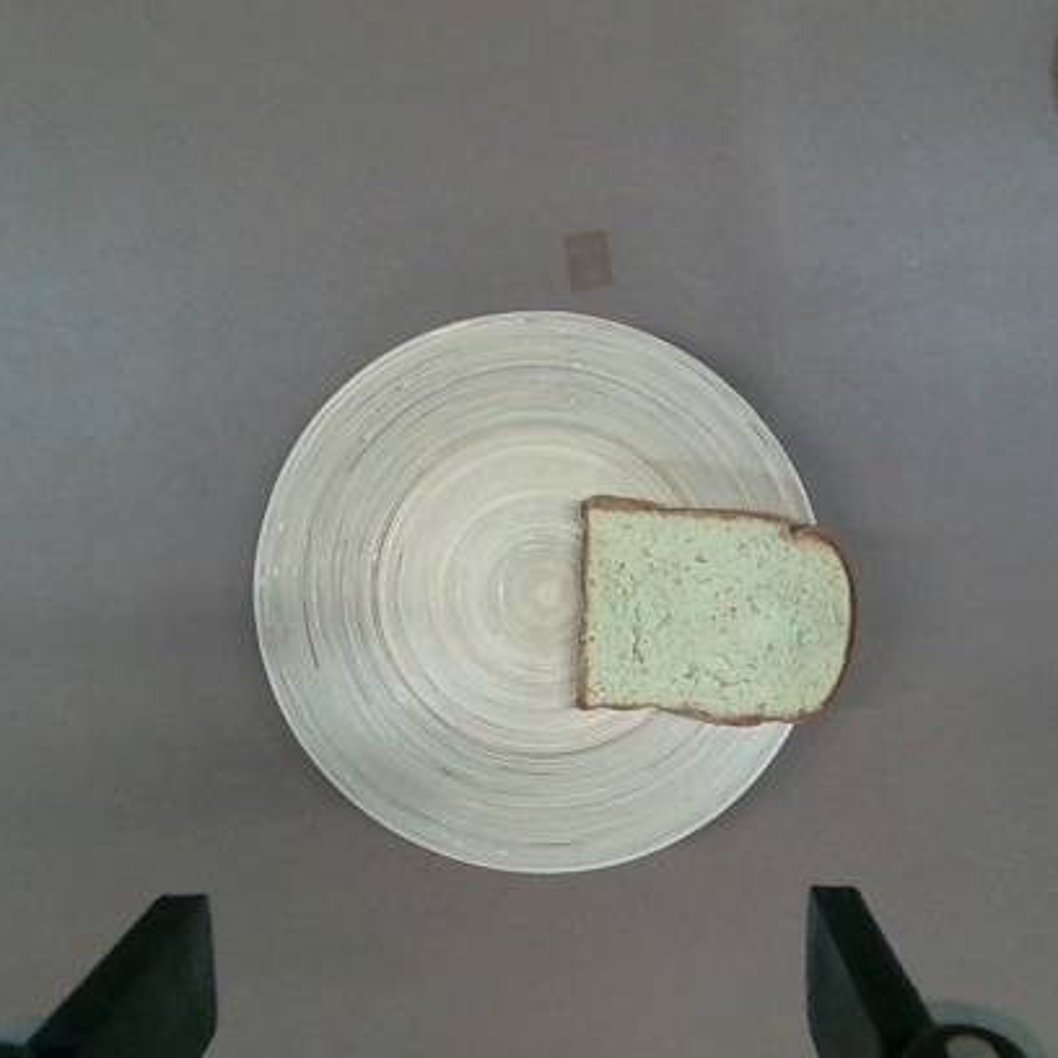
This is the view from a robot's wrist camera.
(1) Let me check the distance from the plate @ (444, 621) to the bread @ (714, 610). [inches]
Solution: Approx. 6.0 inches
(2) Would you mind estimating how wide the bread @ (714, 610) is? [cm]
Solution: Approx. 14.1 centimeters
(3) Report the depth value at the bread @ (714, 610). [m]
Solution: Approx. 0.521 meters
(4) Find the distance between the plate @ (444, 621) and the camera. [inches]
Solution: Approx. 22.2 inches
